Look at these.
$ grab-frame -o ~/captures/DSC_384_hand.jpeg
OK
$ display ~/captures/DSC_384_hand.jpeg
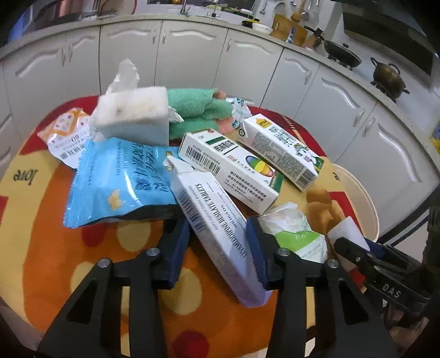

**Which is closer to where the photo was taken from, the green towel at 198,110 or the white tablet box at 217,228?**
The white tablet box, it seems.

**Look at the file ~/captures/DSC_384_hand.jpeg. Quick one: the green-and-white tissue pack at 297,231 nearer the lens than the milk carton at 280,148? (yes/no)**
Yes.

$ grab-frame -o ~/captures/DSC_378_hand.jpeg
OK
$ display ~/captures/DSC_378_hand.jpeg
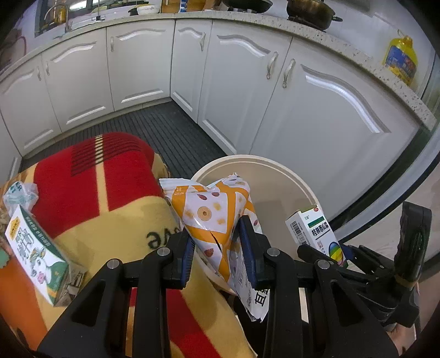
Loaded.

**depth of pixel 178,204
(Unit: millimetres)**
97 millimeters or so.

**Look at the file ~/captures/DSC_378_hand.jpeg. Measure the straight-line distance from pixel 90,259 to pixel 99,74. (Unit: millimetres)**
About 1179 millimeters, straight-line.

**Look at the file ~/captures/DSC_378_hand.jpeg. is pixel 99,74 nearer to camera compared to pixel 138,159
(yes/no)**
No.

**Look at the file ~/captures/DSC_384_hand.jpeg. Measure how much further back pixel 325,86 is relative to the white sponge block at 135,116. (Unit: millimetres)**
598 millimeters, approximately.

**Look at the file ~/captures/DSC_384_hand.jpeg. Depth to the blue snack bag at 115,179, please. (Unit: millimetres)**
It's about 94 millimeters away.

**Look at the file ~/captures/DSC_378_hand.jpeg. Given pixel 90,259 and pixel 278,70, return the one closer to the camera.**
Pixel 90,259 sits closer.

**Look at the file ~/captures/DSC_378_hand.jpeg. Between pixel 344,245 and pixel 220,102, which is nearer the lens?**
Going with pixel 344,245.

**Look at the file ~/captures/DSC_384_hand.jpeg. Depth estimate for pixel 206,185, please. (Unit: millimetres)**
I'd say 118 millimeters.

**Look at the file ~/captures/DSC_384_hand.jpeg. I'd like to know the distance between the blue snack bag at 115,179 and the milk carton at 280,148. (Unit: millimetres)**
Just about 176 millimeters.

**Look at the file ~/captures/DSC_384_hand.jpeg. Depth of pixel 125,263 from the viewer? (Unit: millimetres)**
Estimated at 68 millimeters.

